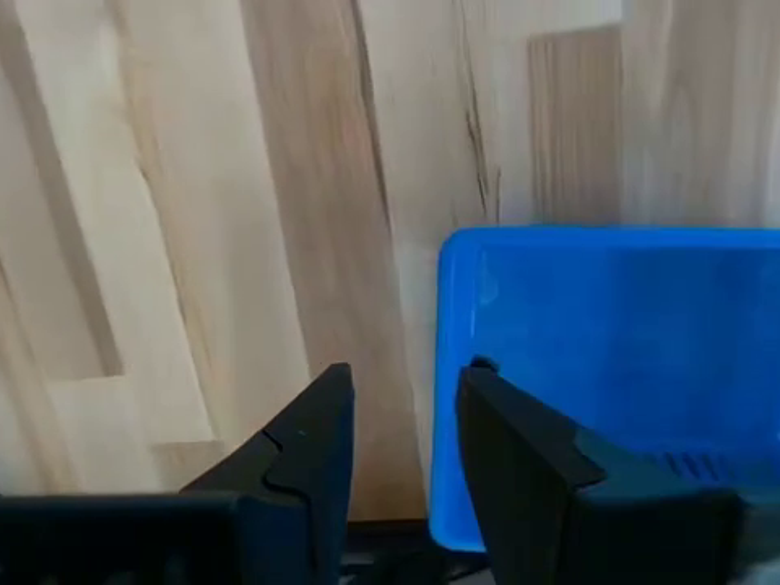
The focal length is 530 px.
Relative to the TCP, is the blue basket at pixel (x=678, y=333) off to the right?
yes

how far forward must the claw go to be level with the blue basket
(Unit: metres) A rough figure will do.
0.09 metres

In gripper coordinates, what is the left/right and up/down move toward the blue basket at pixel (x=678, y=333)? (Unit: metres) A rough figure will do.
0.12 metres right / 0.03 metres down

